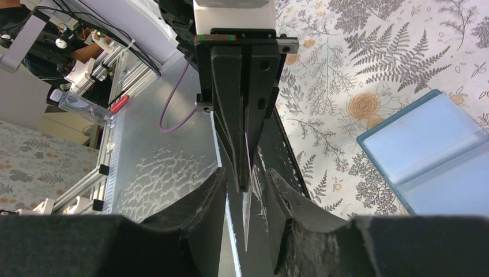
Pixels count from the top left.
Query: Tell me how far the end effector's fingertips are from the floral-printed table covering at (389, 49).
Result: Roughly 321 mm.
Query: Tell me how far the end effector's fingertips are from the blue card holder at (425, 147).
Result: Roughly 223 mm.
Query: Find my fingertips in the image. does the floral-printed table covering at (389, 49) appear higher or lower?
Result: Higher.
